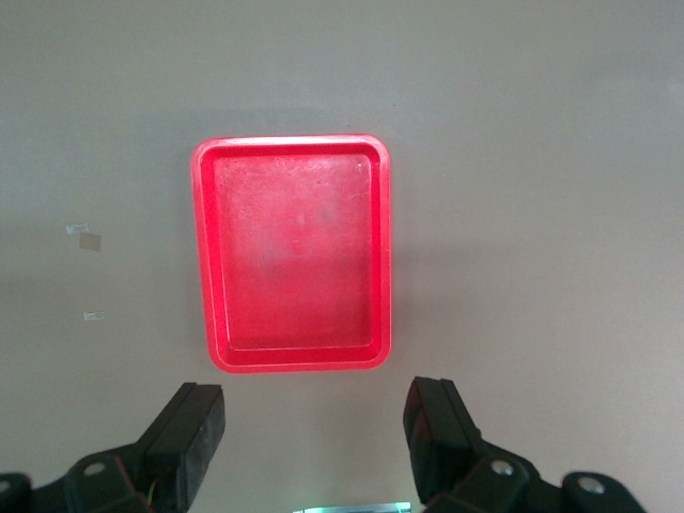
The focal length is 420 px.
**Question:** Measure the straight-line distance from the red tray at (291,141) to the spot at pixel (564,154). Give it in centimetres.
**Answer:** I get 38.4 cm.

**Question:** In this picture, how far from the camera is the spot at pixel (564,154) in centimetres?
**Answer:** About 58.2 cm from the camera.

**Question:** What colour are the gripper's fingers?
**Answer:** The gripper's fingers are black.

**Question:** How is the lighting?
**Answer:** Soft and fairly even

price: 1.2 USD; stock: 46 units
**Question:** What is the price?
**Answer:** 1.2 USD

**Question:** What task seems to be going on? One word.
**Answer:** Grasping

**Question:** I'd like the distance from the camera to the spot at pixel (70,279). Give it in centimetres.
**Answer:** 60.1 cm, roughly.

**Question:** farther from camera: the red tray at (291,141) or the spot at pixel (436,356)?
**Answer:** That's the spot at pixel (436,356).

